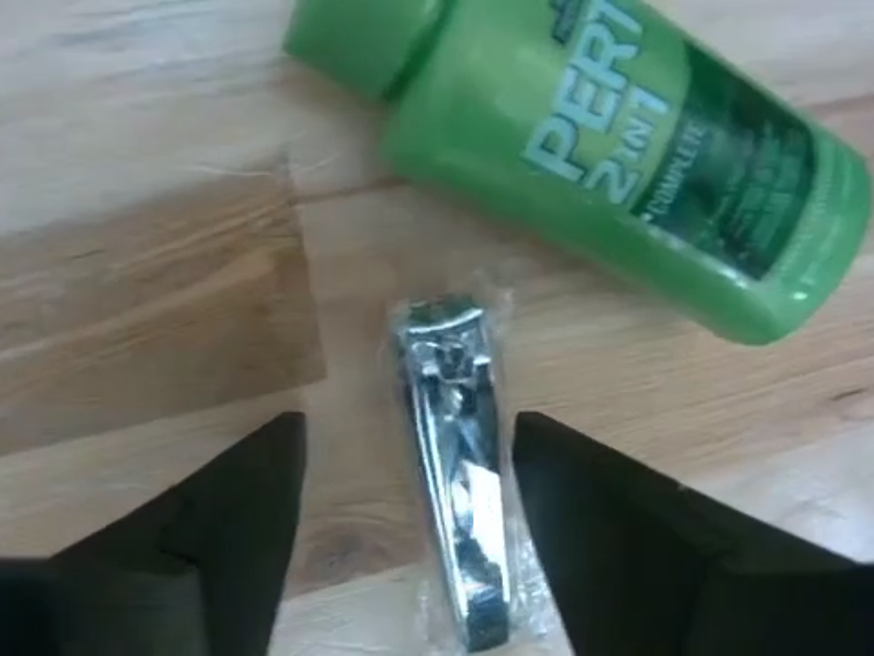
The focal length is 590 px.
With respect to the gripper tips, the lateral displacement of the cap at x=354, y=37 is 1.1 cm to the left.
